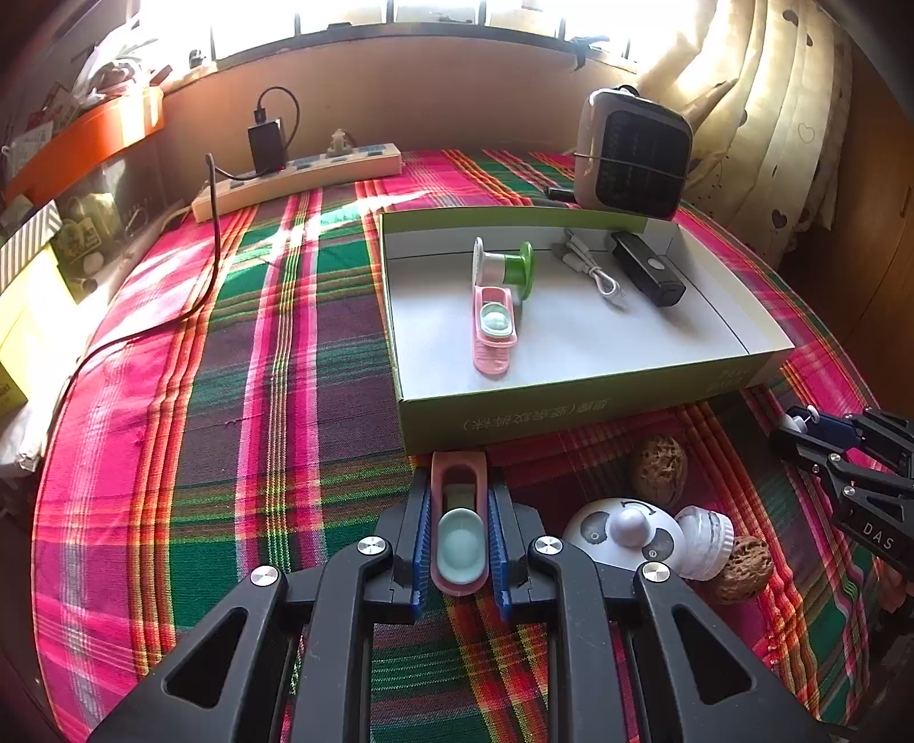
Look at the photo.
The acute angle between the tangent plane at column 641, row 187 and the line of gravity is 6 degrees.
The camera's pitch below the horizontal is 49 degrees.
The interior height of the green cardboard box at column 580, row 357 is 3.6 cm.
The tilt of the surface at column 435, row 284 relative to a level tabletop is 2 degrees.
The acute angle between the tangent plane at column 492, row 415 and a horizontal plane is 89 degrees.
